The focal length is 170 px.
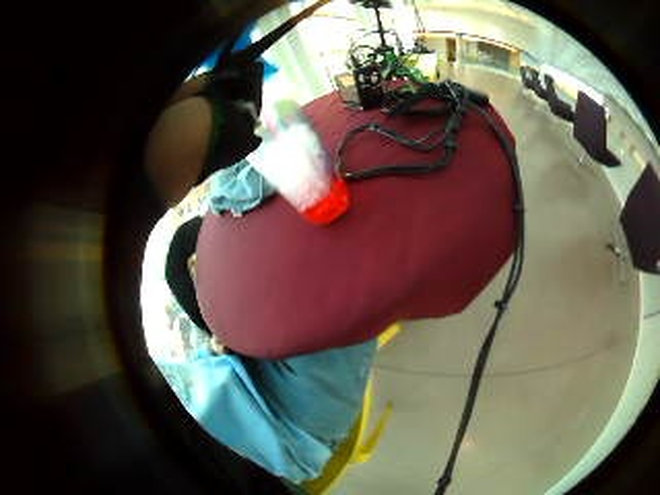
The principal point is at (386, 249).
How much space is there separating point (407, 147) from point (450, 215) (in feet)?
0.362

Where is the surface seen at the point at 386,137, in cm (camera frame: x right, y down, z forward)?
(0.0, -16.6, 21.4)

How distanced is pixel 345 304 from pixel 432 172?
0.587 feet

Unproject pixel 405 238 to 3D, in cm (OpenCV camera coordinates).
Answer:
(1.9, -1.2, 17.3)

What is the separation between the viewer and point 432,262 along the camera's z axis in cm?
18.0

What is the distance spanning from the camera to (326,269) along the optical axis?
0.173 meters

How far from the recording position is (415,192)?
0.182 metres

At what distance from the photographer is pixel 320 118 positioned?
27.7 cm

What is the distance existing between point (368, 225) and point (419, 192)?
6.9 centimetres

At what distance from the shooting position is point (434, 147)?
0.189 m

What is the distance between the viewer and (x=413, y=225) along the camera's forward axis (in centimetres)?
17.4

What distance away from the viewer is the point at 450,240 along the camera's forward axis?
0.180 metres

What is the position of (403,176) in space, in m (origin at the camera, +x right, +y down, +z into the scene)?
(0.019, -0.088, 0.190)

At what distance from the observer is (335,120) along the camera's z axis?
25.7 cm

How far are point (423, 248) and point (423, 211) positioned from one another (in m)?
0.040

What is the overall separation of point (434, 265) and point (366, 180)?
12.9cm

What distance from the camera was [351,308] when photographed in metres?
0.169

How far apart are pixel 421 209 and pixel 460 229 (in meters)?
0.051
